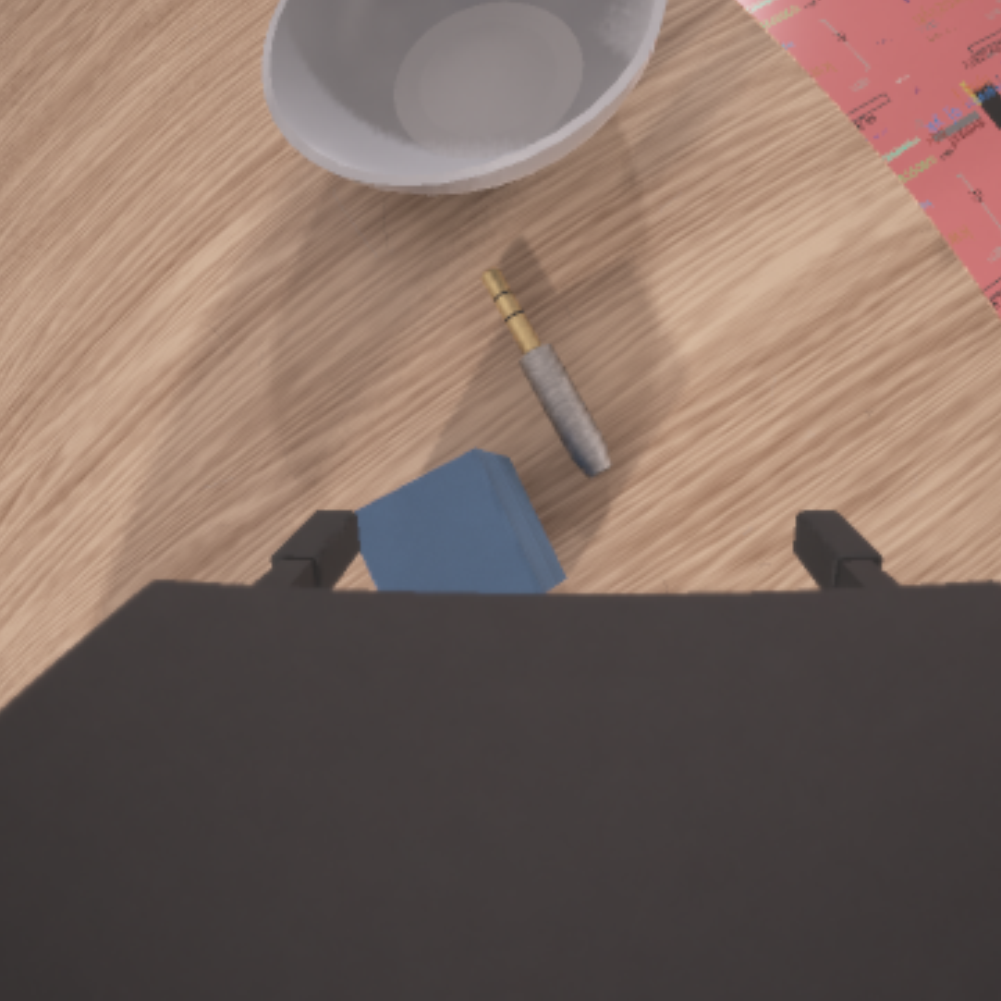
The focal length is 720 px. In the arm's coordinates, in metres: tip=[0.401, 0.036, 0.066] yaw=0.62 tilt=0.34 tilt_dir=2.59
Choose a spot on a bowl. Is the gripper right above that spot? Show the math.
Bowl: at (458, 54)
Going straight down, the gripper lands at: (605, 525)
Error right in the picture ≈ -0.049 m
Error up in the picture ≈ 0.160 m
Picture right, in the arm's axes = (cos(yaw), sin(yaw)) = (cos(0.62), sin(0.62)) = (0.814, 0.581)
Picture up, in the arm's axes = (-sin(yaw), cos(yaw)) = (-0.581, 0.814)
Move = error right × picture right + error up × picture up = -0.049 × (0.814, 0.581) + 0.160 × (-0.581, 0.814) = (-0.133, 0.102) m
Goal = tip + move = (0.401, 0.036) + (-0.133, 0.102) = (0.268, 0.138) m
Distance to move = √((-0.133)² + 0.102²) = 0.168 m
Lined up (within 0.02 m)? 0.168 ≥ 0.02, so no
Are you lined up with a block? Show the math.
Block: at (458, 533)
Going straight down, the gripper lands at: (605, 525)
Error right in the picture ≈ -0.032 m
Error up in the picture ≈ 0.000 m
Picture right, in the arm's axes = (cos(yaw), sin(yaw)) = (cos(0.62), sin(0.62)) = (0.814, 0.581)
Picture up, in the arm's axes = (-sin(yaw), cos(yaw)) = (-0.581, 0.814)
Move = error right × picture right + error up × picture up = -0.032 × (0.814, 0.581) + 0.000 × (-0.581, 0.814) = (-0.026, -0.019) m
Goal = tip + move = (0.401, 0.036) + (-0.026, -0.019) = (0.375, 0.017) m
Distance to move = √((-0.026)² + (-0.019)²) = 0.032 m
Lined up (within 0.02 m)? 0.032 ≥ 0.02, so no
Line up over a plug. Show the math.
Plug: at (550, 384)
Going straight down, the gripper lands at: (605, 525)
Error right in the picture ≈ -0.015 m
Error up in the picture ≈ 0.040 m
Picture right, in the arm's axes = (cos(yaw), sin(yaw)) = (cos(0.62), sin(0.62)) = (0.814, 0.581)
Picture up, in the arm's axes = (-sin(yaw), cos(yaw)) = (-0.581, 0.814)
Move = error right × picture right + error up × picture up = -0.015 × (0.814, 0.581) + 0.040 × (-0.581, 0.814) = (-0.035, 0.024) m
Goal = tip + move = (0.401, 0.036) + (-0.035, 0.024) = (0.366, 0.060) m
Distance to move = √((-0.035)² + 0.024²) = 0.042 m
Lined up to begin with (within 0.02 m)? 0.042 ≥ 0.02, so no
